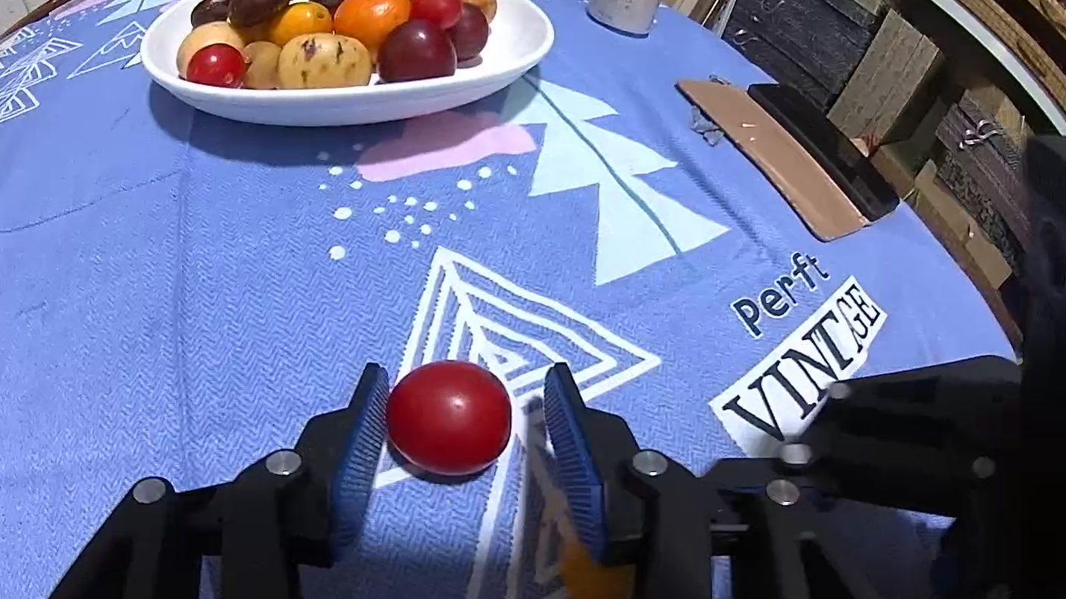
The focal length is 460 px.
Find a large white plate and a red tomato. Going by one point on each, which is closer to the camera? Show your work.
Large white plate: at (523, 33), depth ≈ 27.5 cm
Red tomato: at (449, 410), depth ≈ 10.9 cm
Comparison: 10.9 < 27.5
Closer: red tomato
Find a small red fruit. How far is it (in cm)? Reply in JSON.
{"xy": [216, 63], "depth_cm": 17.8}
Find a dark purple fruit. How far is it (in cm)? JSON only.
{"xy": [416, 50], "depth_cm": 19.9}
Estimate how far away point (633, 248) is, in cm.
18.9
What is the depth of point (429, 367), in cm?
12.0
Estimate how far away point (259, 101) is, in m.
0.163
